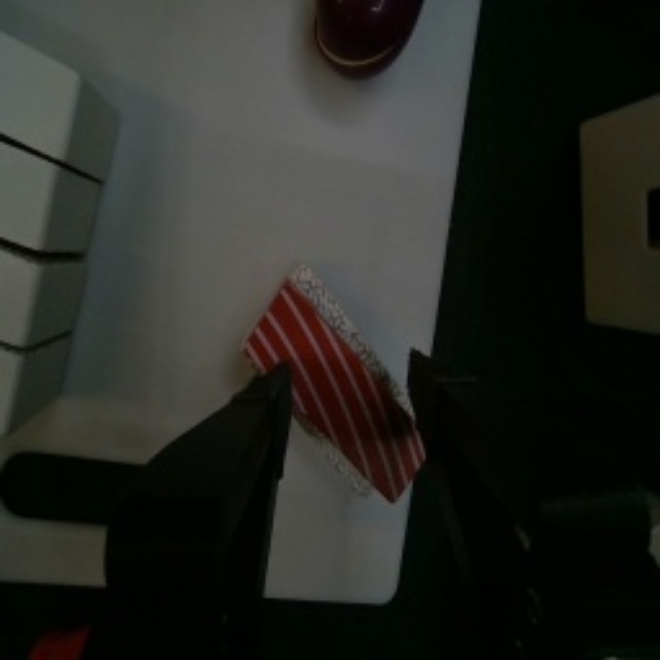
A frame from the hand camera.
Question: I'd like the distance from the camera to the salmon sushi. Report lengths in mm. Don't use digits. If something is missing from the image, reply "not visible".
Answer: one hundred forty-eight millimetres

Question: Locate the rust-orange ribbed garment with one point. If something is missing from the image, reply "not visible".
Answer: not visible

Question: Is the distance from the camera to the white board at (233, 184) greater than the distance to the surface at (333, 388)? (Y/N)
If something is missing from the image, reply "not visible".
Answer: Y

